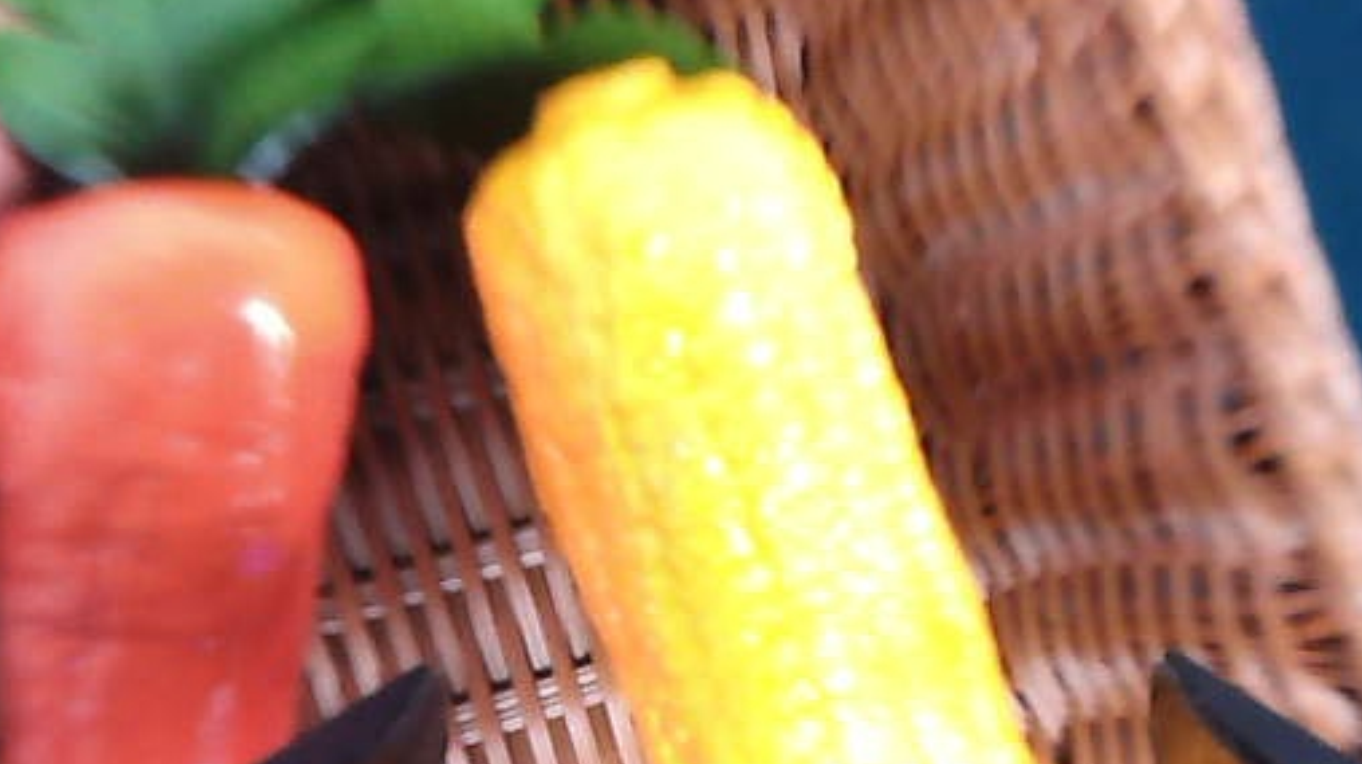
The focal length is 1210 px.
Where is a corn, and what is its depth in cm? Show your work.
Position in the image: (778, 593)
Edges: (603, 635), (942, 517)
Span in the image = sqrt((942 - 603)^2 + (635 - 517)^2) = 359 px
Physical span: about 4.2 cm
Distance from the camera = focal length * physical span / span in the image = 1210 * 4.2 / 359 = 14.2 cm
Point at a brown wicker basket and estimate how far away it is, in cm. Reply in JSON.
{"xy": [1012, 44], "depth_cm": 15.9}
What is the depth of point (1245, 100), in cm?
14.5
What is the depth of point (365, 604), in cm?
16.5
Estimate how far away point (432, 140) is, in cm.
16.7
